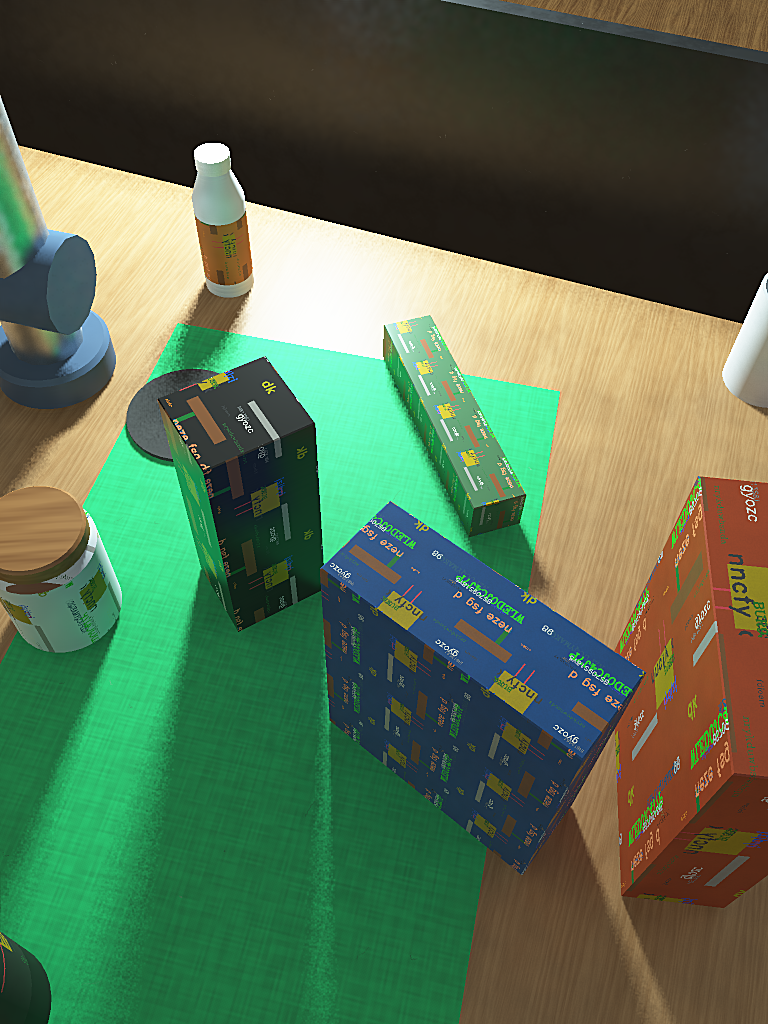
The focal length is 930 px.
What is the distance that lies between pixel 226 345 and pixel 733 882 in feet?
1.948

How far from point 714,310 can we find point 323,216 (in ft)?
1.476

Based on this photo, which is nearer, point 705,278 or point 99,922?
point 99,922

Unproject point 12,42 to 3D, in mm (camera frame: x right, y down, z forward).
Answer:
(-415, -524, 1039)

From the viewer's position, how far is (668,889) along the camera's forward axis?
0.555 m

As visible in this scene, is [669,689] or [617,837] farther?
[617,837]

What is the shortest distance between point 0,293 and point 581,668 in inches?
20.81

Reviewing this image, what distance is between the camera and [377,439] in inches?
31.08

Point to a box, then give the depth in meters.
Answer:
(466, 682), 0.452 meters

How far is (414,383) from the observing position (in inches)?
30.50

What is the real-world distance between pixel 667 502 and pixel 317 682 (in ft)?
1.055

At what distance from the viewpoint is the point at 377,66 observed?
911mm

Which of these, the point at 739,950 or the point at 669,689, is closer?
the point at 669,689

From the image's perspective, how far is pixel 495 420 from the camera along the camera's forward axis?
0.805 meters

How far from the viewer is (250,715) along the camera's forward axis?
642 millimetres

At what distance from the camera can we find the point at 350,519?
740 millimetres

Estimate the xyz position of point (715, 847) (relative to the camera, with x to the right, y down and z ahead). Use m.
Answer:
(0.173, 0.175, 0.485)

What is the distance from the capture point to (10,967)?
477 mm
